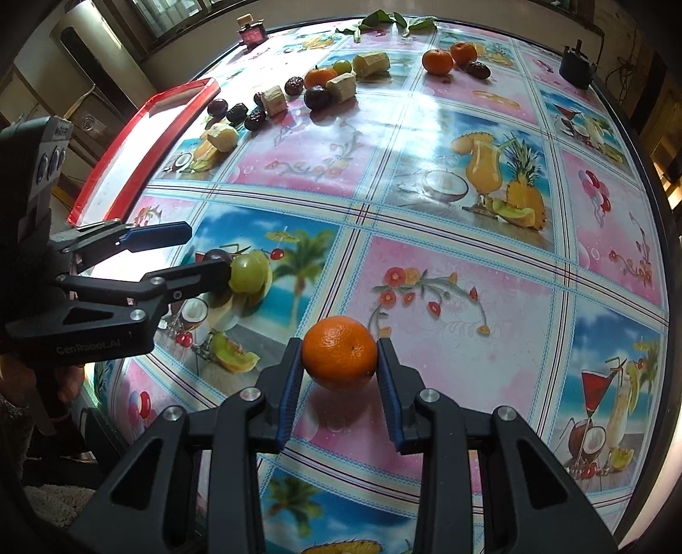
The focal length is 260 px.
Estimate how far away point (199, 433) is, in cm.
6.2
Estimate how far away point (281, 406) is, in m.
0.07
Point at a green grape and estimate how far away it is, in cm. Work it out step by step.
Pixel: (247, 279)
Edges: (245, 293), (249, 253)
Apparent span = √((249 - 245)² + (293 - 253)²) = 40 px
Real span ≈ 2.6 cm
Depth = focal length × real span / apparent span = 260 × 2.6 / 40 = 16.9 cm
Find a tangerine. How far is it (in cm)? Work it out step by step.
Pixel: (339, 353)
Edges: (301, 353), (377, 353)
Apparent span = 377 - 301 = 76 px
Real span ≈ 3.3 cm
Depth = focal length × real span / apparent span = 260 × 3.3 / 76 = 11.3 cm
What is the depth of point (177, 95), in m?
0.32
